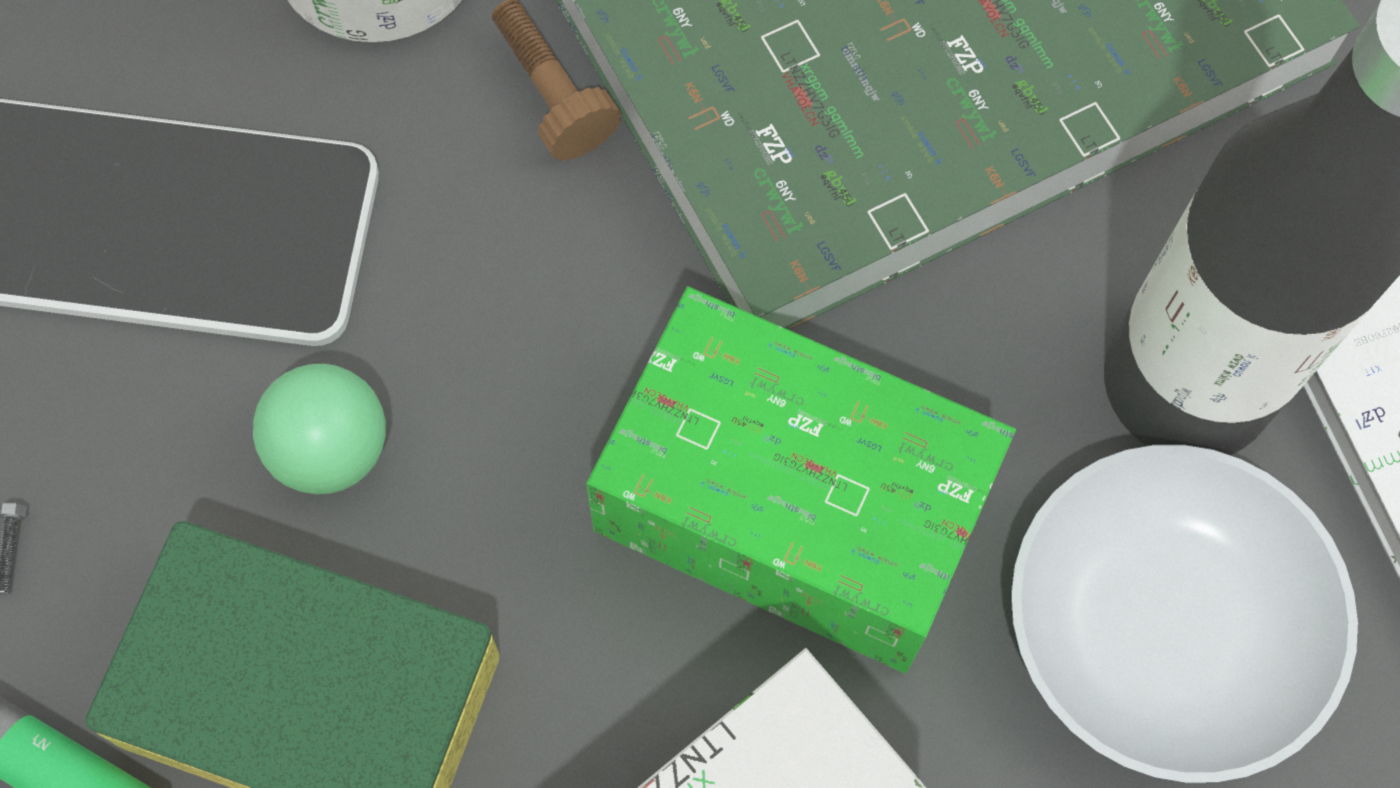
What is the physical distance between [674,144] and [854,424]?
0.13m

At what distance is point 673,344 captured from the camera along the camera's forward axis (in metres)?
0.60

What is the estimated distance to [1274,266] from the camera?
51.5 centimetres

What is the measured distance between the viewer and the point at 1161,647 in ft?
2.04

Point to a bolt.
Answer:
(568, 106)

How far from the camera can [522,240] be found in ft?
2.21

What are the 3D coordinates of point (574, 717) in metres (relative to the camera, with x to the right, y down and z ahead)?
(-0.041, 0.105, 0.617)

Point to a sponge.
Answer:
(290, 673)

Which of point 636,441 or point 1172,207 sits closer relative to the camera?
point 636,441

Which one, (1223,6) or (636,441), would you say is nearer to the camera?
(636,441)

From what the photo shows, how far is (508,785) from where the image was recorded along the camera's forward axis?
0.61m

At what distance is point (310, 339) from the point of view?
0.65 m

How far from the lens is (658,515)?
584mm

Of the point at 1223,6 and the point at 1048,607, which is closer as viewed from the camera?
the point at 1048,607

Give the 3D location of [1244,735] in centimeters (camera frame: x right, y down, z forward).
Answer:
(17.3, 10.8, 60.6)

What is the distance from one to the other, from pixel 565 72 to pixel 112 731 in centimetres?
27.2

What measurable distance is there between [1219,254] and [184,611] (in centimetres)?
32.7

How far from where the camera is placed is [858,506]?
58.5 centimetres

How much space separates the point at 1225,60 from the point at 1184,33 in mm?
17
